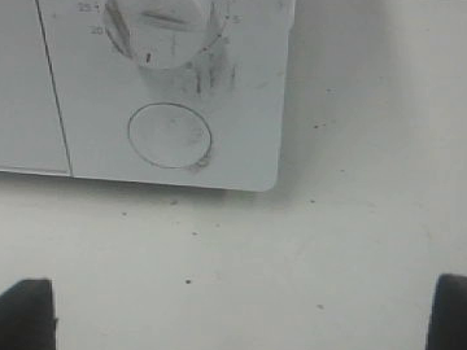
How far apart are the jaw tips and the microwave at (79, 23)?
About 15.9 centimeters straight-line.
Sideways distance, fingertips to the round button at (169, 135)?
Just about 2.8 centimeters to the left.
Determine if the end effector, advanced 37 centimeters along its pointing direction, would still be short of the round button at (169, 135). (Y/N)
N
